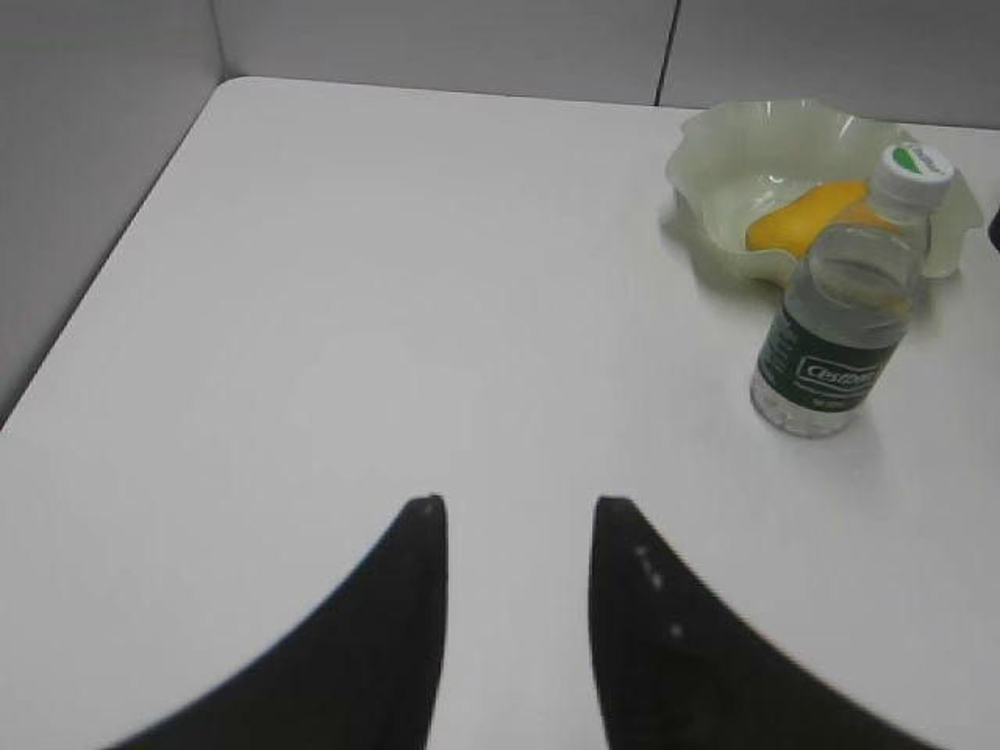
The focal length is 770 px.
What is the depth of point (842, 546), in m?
0.400
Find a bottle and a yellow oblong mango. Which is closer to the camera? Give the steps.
Bottle: at (838, 327), depth ≈ 38.7 cm
Yellow oblong mango: at (789, 227), depth ≈ 51.5 cm
Comparison: 38.7 < 51.5
Answer: bottle
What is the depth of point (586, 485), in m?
0.416
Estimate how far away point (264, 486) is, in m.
0.405
